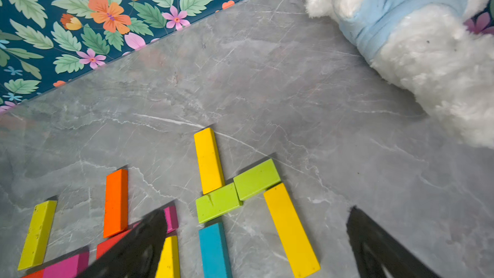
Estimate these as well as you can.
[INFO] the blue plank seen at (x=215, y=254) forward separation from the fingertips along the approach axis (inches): 3
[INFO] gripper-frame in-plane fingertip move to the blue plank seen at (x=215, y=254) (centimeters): 4 to the left and 16 down
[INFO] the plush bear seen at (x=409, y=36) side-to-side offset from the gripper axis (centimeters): 17 to the right
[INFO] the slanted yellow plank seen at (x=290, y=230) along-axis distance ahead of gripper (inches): 3
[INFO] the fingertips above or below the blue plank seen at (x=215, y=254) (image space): above
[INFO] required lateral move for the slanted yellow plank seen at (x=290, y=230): right
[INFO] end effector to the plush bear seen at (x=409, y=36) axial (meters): 0.15
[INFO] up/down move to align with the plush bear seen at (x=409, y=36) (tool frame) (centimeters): 7 up
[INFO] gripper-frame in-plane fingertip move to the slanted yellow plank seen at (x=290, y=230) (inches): 2 to the right and 5 down
